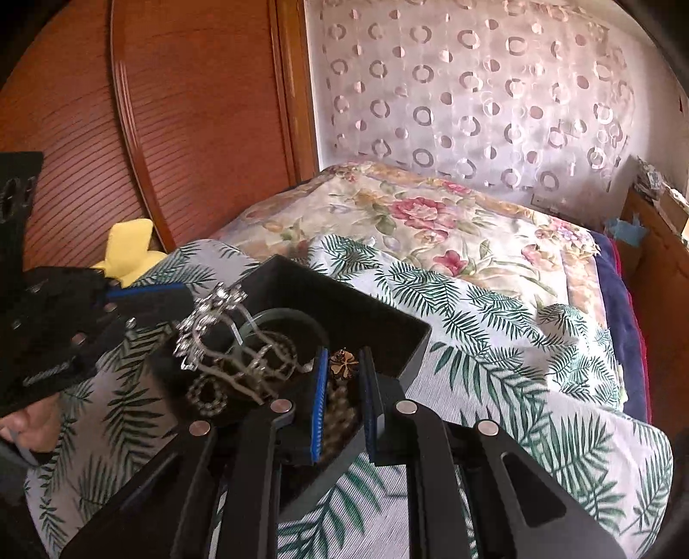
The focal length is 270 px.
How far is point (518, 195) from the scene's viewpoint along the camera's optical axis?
4.849 ft

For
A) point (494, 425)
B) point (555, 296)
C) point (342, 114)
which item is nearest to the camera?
point (494, 425)

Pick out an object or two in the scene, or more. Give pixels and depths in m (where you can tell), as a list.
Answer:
- silver hair comb (215, 331): 0.170 m
- bed (495, 310): 0.545 m
- wooden panel (129, 129)
- small brown flower-shaped ornament (343, 366): 0.166 m
- black box (379, 318): 0.153 m
- dark green bangle (284, 320)

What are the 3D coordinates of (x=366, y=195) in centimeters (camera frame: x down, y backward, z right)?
(-38.5, -102.9, 9.1)

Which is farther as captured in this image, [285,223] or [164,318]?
[285,223]

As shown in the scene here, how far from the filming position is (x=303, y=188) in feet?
3.48

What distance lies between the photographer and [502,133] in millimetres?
1269

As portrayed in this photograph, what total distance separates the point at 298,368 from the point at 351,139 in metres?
2.11

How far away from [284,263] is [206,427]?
14.0 centimetres

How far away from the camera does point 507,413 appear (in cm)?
14.2

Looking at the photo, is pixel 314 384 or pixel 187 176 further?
pixel 187 176

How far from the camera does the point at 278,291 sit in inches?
8.05

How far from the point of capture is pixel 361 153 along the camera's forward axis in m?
1.91

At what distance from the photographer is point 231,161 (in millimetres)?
880

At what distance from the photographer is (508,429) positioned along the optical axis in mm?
134

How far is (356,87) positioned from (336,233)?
1.51m

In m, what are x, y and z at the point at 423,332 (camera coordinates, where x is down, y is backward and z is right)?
(0.023, -0.137, 0.043)

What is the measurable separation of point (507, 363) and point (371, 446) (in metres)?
0.49
